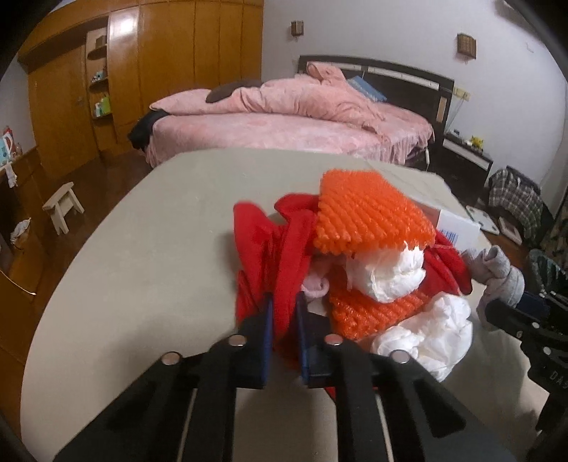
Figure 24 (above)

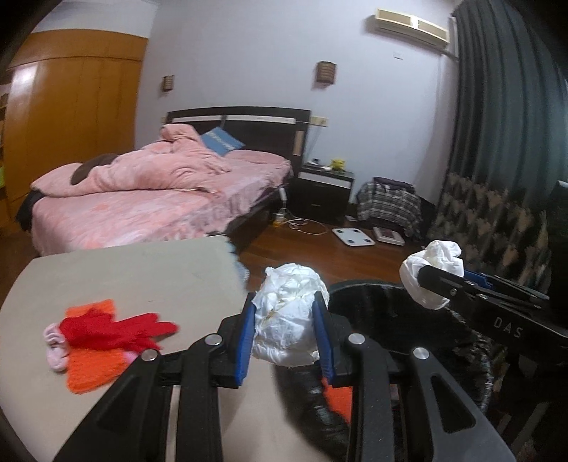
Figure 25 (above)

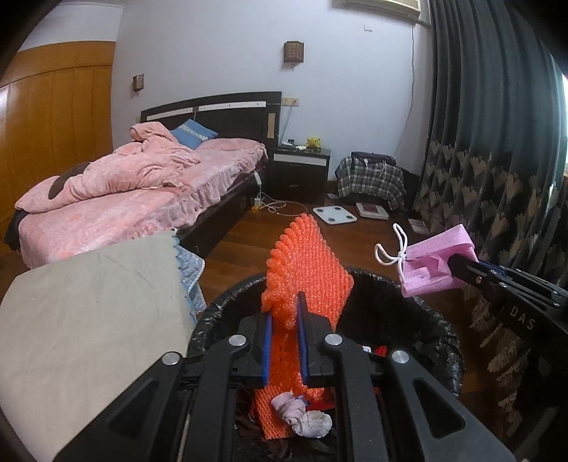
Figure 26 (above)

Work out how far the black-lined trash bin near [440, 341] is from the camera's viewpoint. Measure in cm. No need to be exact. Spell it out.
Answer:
twenty-one centimetres
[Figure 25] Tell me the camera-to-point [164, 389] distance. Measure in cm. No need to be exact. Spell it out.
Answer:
six centimetres
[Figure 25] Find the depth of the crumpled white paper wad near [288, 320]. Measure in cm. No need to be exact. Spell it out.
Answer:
ten centimetres
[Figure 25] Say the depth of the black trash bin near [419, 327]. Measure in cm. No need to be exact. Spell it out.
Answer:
thirty-four centimetres
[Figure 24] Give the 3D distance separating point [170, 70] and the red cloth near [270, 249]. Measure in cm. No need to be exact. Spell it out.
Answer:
three hundred nine centimetres
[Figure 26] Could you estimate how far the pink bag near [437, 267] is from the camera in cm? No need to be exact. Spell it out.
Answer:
fourteen centimetres
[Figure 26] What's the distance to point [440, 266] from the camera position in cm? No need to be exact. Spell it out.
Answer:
fourteen centimetres
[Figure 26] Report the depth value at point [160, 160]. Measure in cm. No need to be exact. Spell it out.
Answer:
ninety-five centimetres
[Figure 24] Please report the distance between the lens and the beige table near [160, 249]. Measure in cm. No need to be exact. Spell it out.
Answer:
nineteen centimetres
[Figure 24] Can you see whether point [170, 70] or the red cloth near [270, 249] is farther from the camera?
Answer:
point [170, 70]
